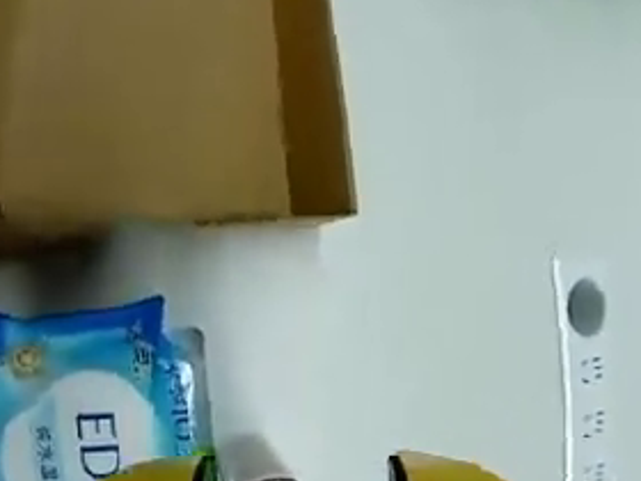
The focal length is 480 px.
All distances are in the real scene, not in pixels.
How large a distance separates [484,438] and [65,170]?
273 millimetres

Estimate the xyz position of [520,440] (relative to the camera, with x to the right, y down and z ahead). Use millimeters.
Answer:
(133, 131, 279)

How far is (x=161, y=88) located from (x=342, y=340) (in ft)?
0.527

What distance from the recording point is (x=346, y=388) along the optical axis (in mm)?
256

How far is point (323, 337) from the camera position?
25.8cm

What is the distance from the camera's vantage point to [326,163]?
241mm

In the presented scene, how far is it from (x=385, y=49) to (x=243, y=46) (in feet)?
0.331

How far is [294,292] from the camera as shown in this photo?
0.258 m

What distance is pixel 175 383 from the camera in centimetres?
19.9

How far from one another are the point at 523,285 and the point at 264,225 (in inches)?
6.80

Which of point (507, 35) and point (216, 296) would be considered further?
point (507, 35)

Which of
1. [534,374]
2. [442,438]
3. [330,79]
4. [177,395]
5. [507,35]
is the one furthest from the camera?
[507,35]

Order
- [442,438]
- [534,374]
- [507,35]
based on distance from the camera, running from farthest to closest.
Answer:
1. [507,35]
2. [534,374]
3. [442,438]

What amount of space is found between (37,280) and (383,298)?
7.52 inches

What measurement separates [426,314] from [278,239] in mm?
97

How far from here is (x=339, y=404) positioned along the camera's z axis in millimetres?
254

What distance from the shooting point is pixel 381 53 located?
301 millimetres

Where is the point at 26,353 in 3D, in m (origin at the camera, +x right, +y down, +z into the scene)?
(-0.126, 0.049, 0.176)

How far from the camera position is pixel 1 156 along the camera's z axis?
0.147m

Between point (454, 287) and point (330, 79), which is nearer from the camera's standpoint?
point (330, 79)

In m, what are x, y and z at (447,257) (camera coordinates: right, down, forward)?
(0.077, 0.010, 0.287)

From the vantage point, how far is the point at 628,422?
30.6cm

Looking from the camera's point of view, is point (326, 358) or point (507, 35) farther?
point (507, 35)
